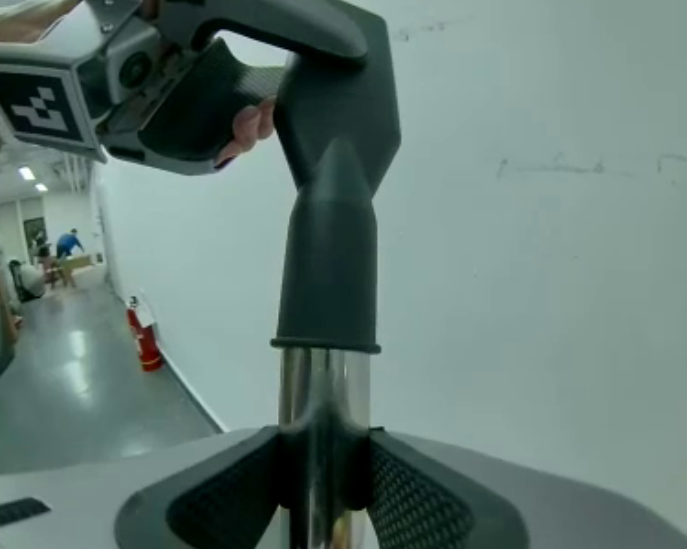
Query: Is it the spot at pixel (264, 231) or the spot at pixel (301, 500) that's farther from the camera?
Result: The spot at pixel (264, 231)
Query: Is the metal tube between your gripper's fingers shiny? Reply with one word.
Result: Yes
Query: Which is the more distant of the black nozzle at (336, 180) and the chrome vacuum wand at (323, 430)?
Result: The black nozzle
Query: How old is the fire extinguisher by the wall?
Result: Can't tell from the photo.
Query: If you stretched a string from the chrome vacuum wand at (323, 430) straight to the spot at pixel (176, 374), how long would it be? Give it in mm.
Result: 1347 mm
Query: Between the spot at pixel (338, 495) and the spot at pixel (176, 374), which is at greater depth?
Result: The spot at pixel (176, 374)
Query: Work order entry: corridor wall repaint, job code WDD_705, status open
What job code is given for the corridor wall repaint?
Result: The job code for the corridor wall repaint is WDD_705.
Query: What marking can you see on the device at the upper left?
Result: It has a square black-and-white marker with a blocky pattern.
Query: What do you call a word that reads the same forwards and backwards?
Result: A palindrome
